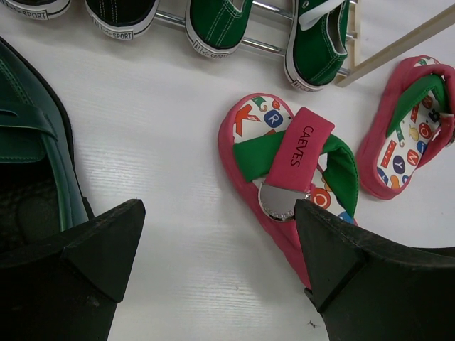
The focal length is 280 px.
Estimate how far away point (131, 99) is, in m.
0.315
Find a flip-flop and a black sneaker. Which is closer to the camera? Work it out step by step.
Flip-flop: pixel (271, 148), depth ≈ 30.5 cm
Black sneaker: pixel (124, 19), depth ≈ 25.8 cm
Compare the depths: 25.8 < 30.5
Closer: black sneaker
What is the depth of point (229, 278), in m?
0.328
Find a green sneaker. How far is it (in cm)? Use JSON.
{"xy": [316, 53], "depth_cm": 30.3}
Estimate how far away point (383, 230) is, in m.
0.409
